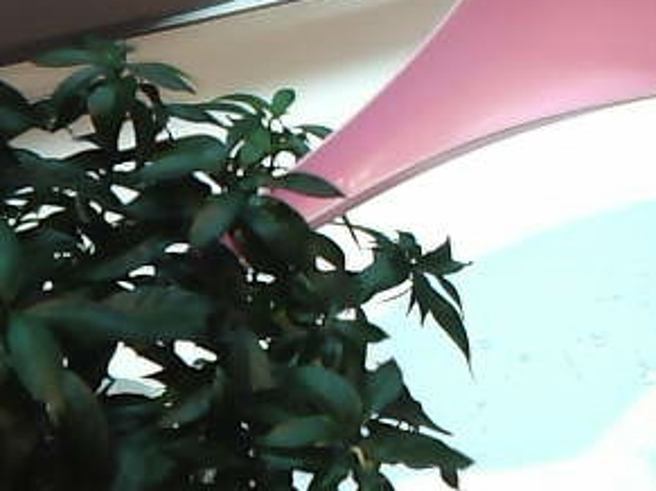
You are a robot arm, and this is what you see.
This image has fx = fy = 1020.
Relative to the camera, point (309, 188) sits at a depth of 0.32 meters.
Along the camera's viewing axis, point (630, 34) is 0.36 meters out.
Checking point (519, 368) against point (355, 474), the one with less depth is point (355, 474).
